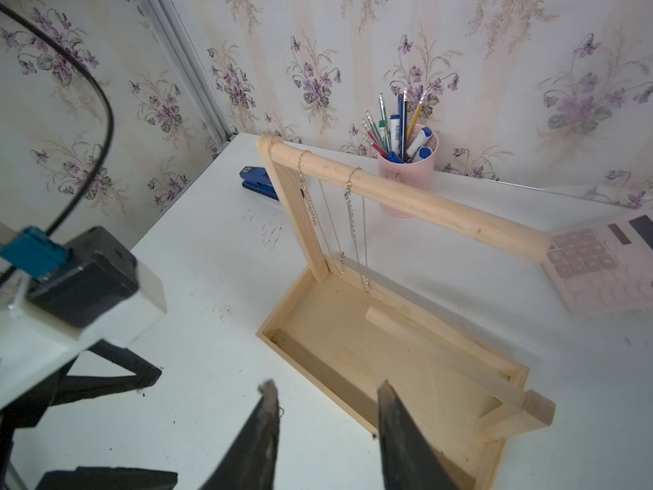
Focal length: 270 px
1. What's the camera depth reading for the spot at pixel [501, 285]? (Unit: cm)
approx. 39.6 centimeters
2. What's the length of the vector from the spot at pixel [570, 392] to the spot at pixel [501, 285]? (Unit: cm)
approx. 13.4 centimeters
3. Given 20 centimeters, is the spot at pixel [570, 392] nearer the camera than that? Answer yes or no.
no
4. checking depth order, the spot at pixel [440, 90] or the spot at pixel [154, 62] nearer the camera?
the spot at pixel [440, 90]
5. Along the viewing direction, how far away is the spot at pixel [609, 424]? (Unit: cm)
approx. 29.6 centimeters
6. What's the spatial distance between the spot at pixel [154, 62] and the spot at pixel [347, 300]? (Unit: cm)
approx. 63.3 centimeters
7. I'm wondering how far the spot at pixel [440, 90] is from the spot at pixel [415, 41]. (Unit: cm)
approx. 8.3 centimeters
